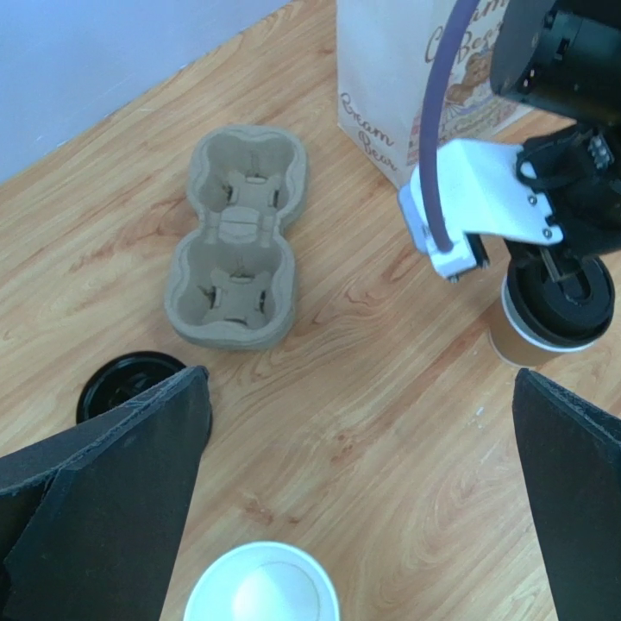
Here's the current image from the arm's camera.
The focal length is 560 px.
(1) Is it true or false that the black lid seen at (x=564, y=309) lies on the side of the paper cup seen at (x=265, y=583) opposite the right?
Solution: false
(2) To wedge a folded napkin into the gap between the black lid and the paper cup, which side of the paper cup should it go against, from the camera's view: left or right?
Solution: right
